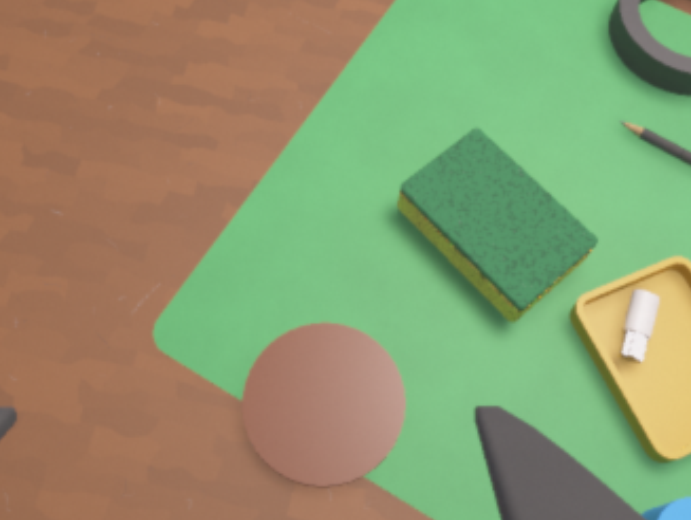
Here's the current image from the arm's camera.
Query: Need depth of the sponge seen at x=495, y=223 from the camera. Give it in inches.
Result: Approximately 18.2 in.
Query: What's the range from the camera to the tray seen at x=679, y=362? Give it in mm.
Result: Approximately 457 mm.
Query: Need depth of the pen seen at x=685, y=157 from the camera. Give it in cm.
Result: Approximately 50.8 cm.
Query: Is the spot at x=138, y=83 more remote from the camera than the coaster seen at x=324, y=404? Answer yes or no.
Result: Yes.
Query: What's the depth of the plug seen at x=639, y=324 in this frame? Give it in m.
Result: Approximately 0.454 m.
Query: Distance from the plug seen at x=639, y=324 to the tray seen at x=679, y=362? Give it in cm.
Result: Approximately 3.3 cm.
